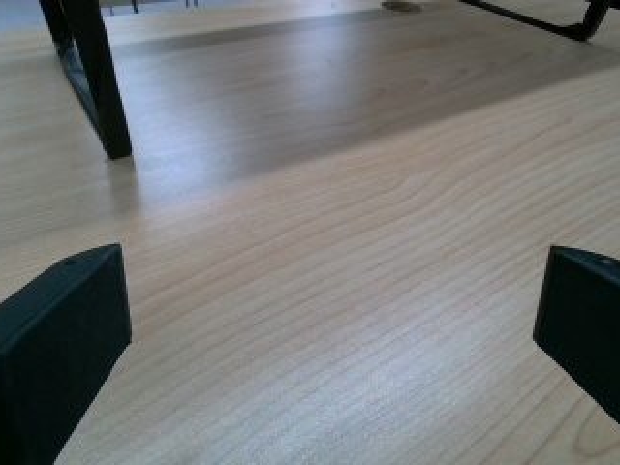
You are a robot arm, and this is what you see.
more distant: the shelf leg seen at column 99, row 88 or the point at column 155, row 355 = The shelf leg seen at column 99, row 88.
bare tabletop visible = 1.
